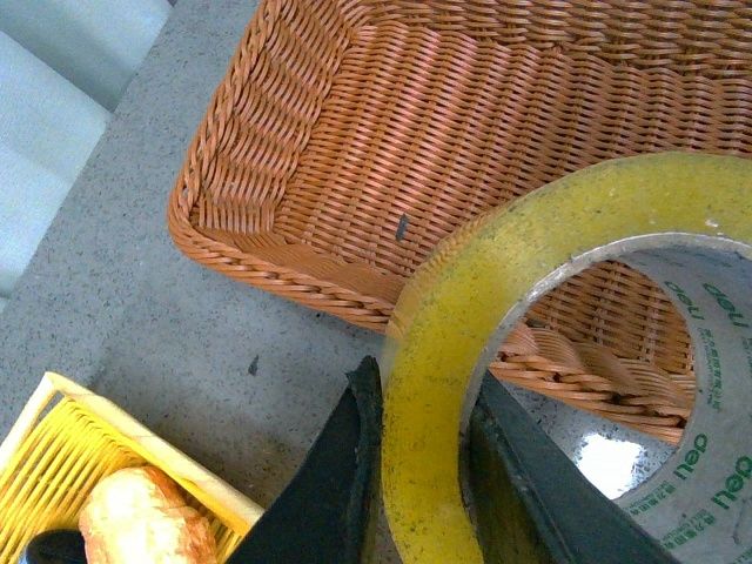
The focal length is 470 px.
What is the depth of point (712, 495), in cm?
11.2
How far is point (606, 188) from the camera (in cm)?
8.2
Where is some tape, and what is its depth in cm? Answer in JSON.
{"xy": [670, 214], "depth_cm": 8.2}
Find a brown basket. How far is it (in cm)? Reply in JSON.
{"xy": [369, 123], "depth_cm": 30.2}
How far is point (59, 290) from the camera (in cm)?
34.4
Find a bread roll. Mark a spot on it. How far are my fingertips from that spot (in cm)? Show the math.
Where the fingertips would meet: at (423, 374), depth ≈ 10.2 cm
Bread roll: at (136, 519), depth ≈ 22.4 cm
Forward = object depth − fingertip depth = 22.4 − 10.2 = 12.2 cm
Right of the fingertips ≈ -12.5 cm
Down from the fingertips ≈ 9.3 cm
Total distance = √(forward² + right² + down²) = √(12.2² + (-12.5)² + 9.3²) = 19.8 cm
